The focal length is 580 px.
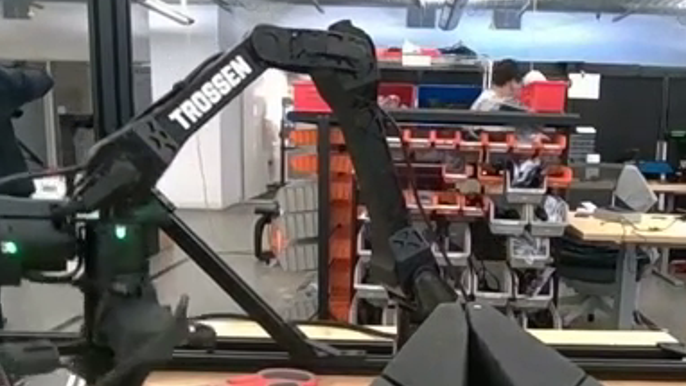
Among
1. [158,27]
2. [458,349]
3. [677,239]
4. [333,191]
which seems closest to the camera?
[458,349]

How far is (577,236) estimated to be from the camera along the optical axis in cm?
216.6

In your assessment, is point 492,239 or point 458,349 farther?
point 492,239

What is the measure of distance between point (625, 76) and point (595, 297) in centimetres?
196.4

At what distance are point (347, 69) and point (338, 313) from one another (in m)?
2.020

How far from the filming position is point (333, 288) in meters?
2.556

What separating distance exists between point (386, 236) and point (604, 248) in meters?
2.195

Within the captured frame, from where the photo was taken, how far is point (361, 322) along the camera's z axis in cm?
238.5

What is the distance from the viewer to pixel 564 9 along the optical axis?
4.753 meters

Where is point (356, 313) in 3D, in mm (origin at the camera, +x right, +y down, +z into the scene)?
(61, 498, 2390)

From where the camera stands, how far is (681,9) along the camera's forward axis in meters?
4.590

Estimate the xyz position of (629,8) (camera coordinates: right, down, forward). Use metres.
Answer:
(2.338, -1.510, 4.602)

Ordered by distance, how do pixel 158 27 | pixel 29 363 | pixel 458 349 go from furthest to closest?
pixel 158 27
pixel 29 363
pixel 458 349

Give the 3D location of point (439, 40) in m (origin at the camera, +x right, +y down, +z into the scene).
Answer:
(0.838, -1.305, 5.023)

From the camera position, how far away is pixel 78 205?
1.738 ft

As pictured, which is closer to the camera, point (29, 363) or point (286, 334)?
point (29, 363)

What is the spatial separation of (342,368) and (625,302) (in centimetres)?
214.7

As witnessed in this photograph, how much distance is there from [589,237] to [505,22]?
3263 millimetres

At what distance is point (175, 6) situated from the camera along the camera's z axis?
17.062ft

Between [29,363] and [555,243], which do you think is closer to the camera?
[29,363]

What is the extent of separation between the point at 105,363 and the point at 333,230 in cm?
202.2

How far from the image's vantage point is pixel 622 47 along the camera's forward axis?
470.7cm

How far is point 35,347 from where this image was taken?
0.513 m
